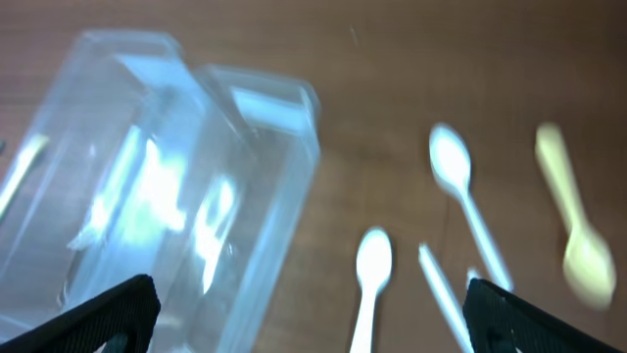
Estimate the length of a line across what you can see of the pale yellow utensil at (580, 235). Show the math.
Real size ≈ 18.2 cm
Edges: (552, 123), (599, 309)
Size in pixels = √((599 − 552)² + (309 − 123)²) = 192 px
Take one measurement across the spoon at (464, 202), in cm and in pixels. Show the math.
Real size ≈ 15.8 cm
Edges: (437, 125), (487, 268)
Size in pixels = √((487 − 437)² + (268 − 125)²) = 151 px
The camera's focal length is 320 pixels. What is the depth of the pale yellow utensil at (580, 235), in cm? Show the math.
Depth = focal length × real size ÷ size in pixels = 320 × 18.2 ÷ 192 = 30.3 cm
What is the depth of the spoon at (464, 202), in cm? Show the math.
Depth = focal length × real size ÷ size in pixels = 320 × 15.8 ÷ 151 = 33.5 cm
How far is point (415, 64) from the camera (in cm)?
39.0
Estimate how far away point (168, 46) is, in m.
0.343
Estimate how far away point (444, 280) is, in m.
0.303
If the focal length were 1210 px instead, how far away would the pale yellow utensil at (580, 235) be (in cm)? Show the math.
Depth = focal length × real size ÷ size in pixels = 1210 × 18.2 ÷ 192 = 114.7 cm
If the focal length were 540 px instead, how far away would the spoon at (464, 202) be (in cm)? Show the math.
Depth = focal length × real size ÷ size in pixels = 540 × 15.8 ÷ 151 = 56.5 cm
